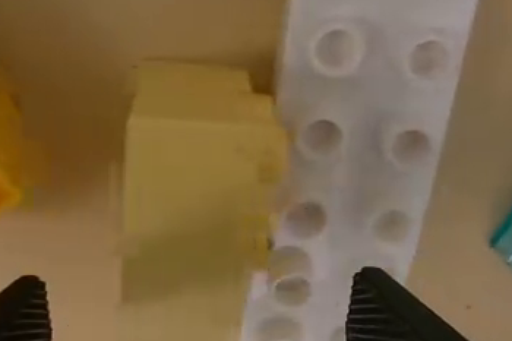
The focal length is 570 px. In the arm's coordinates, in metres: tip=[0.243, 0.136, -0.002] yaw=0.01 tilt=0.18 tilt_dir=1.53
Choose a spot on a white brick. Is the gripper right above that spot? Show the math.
White brick: at (378, 63)
Where the gripper would land: (201, 305)
Gap right in the picture ≈ 0.033 m
Gap up in the picture ≈ 0.037 m
Picture right, in the arm's axes = (cos(yaw), sin(yaw)) = (cos(0.01), sin(0.01)) = (1.000, 0.010)
Picture up, in the arm's axes = (-sin(yaw), cos(yaw)) = (-0.010, 1.000)
Move = gap right · picture right + gap up · picture up = 0.033 · (1.000, 0.010) + 0.037 · (-0.010, 1.000) = (0.033, 0.037) m
New position = tip + move = (0.243, 0.136) + (0.033, 0.037) = (0.276, 0.173) m
Distance to move = √(0.033² + 0.037²) = 0.050 m
Lined up (within 0.02 m)? 0.050 ≥ 0.02, so no
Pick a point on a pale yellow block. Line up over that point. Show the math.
Pale yellow block: at (193, 210)
Where the gripper would land: (201, 305)
Gap right in the picture ≈ -0.001 m
Gap up in the picture ≈ 0.018 m
Picture right, in the arm's axes = (cos(yaw), sin(yaw)) = (cos(0.01), sin(0.01)) = (1.000, 0.010)
Picture up, in the arm's axes = (-sin(yaw), cos(yaw)) = (-0.010, 1.000)
Move = gap right · picture right + gap up · picture up = -0.001 · (1.000, 0.010) + 0.018 · (-0.010, 1.000) = (-0.001, 0.018) m
New position = tip + move = (0.243, 0.136) + (-0.001, 0.018) = (0.242, 0.154) m
Distance to move = √((-0.001)² + 0.018²) = 0.018 m
Lined up already (within 0.02 m)? 0.018 < 0.02, so yes
